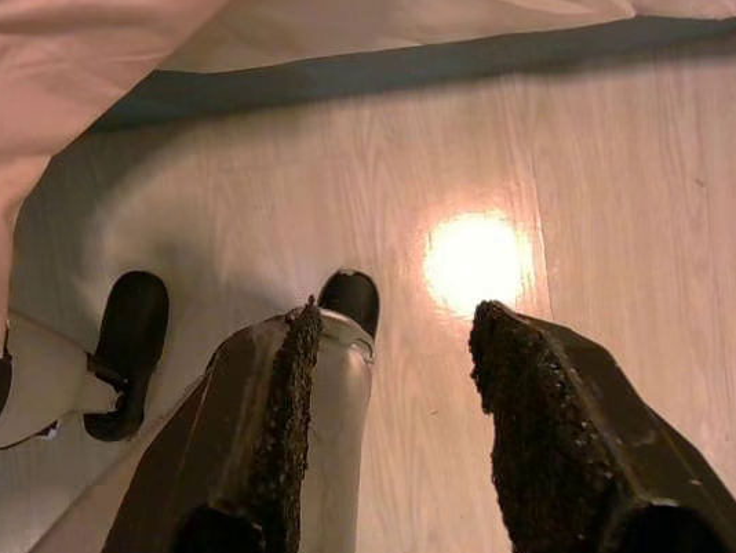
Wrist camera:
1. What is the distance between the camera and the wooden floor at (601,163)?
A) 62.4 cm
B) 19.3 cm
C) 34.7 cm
A) 62.4 cm
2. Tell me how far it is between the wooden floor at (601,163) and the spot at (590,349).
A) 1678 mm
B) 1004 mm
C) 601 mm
C) 601 mm
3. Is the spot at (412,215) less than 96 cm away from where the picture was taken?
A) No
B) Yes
B) Yes
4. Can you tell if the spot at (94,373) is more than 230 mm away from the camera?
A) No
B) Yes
B) Yes
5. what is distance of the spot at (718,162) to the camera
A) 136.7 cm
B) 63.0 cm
B) 63.0 cm
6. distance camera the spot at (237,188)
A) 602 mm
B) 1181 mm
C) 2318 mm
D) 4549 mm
A) 602 mm
